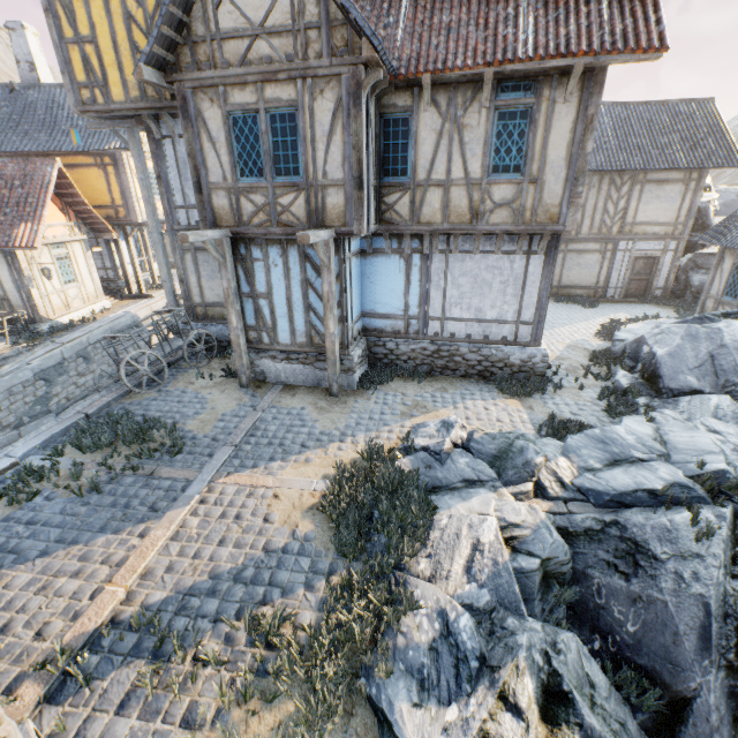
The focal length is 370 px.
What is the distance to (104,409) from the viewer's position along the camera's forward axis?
921 centimetres

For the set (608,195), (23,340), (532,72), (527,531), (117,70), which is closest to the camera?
(527,531)

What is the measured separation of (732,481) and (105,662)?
9353 mm

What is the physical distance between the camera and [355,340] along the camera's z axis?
1024 centimetres

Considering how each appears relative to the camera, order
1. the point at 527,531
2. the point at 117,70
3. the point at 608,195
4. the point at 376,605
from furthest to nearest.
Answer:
the point at 608,195 → the point at 117,70 → the point at 527,531 → the point at 376,605

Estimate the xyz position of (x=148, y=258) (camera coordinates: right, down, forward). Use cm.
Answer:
(-1332, -664, 2227)

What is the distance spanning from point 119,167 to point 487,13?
17.4 m

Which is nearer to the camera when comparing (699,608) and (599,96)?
(699,608)

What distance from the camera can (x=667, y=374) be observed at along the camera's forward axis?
30.0 ft

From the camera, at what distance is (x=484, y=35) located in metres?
7.40

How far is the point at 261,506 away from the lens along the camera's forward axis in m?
6.18

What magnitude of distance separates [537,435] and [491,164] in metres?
6.01

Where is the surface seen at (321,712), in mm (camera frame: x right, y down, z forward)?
(-455, 3261, 3508)

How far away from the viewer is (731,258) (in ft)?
45.5

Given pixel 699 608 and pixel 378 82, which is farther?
pixel 378 82

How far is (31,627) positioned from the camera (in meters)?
4.44

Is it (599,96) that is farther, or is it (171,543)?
(599,96)

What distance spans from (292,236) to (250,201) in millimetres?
1176

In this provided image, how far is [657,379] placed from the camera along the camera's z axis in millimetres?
9250

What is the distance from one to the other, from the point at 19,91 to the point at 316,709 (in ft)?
87.8

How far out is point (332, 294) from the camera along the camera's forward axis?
28.0ft

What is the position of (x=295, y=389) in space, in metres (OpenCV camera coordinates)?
(-2.01, 0.55, 10.12)

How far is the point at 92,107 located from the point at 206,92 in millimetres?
4548
